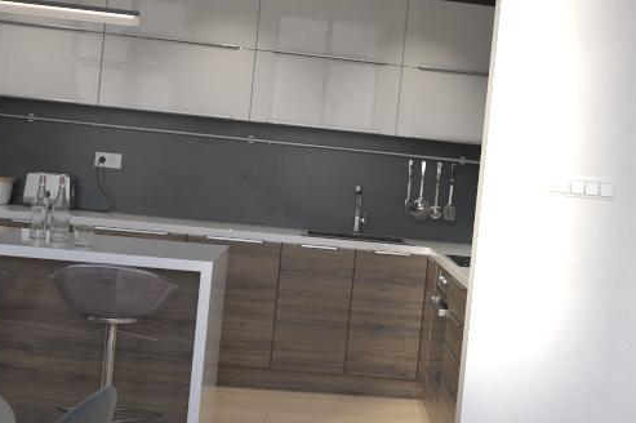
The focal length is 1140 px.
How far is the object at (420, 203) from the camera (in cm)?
684.5
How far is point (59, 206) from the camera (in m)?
4.459
